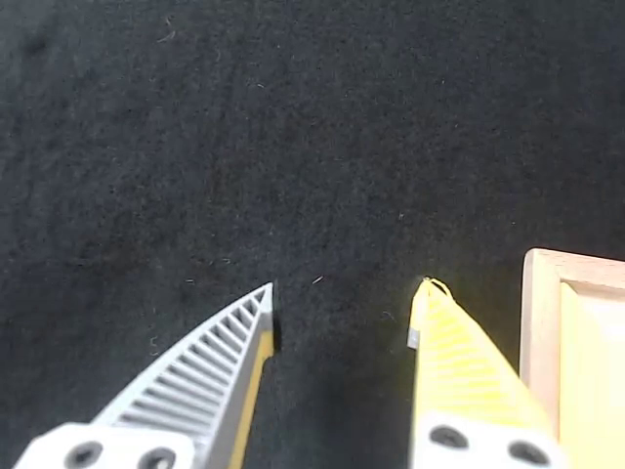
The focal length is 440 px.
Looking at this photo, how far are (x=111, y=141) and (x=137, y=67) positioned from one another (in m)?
0.035

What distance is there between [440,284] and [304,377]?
0.056m

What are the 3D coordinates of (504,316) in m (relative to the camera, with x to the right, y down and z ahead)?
(0.068, 0.029, 0.150)

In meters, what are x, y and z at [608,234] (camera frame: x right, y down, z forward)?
(0.108, 0.002, 0.157)

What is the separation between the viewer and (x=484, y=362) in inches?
3.80

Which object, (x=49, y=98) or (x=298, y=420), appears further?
(x=49, y=98)

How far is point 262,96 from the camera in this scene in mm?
180

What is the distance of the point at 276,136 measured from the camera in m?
0.174

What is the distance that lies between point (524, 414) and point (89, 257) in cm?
14.6

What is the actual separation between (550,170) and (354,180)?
0.071 metres

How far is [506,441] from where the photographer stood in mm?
74

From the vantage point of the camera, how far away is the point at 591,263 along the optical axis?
15.1 cm

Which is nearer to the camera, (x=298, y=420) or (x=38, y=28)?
(x=298, y=420)

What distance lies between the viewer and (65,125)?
0.181 metres

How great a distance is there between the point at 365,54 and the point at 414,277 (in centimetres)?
9.5

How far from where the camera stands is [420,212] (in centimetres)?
16.1

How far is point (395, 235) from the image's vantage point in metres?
0.159

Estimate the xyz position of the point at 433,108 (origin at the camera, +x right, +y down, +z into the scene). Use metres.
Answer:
(0.051, -0.047, 0.174)

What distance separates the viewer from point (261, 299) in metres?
0.123

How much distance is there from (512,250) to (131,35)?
0.178 metres

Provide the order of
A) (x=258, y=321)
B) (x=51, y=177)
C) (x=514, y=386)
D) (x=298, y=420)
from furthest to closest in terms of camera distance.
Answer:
(x=51, y=177)
(x=298, y=420)
(x=258, y=321)
(x=514, y=386)

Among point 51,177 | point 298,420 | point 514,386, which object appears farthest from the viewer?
point 51,177
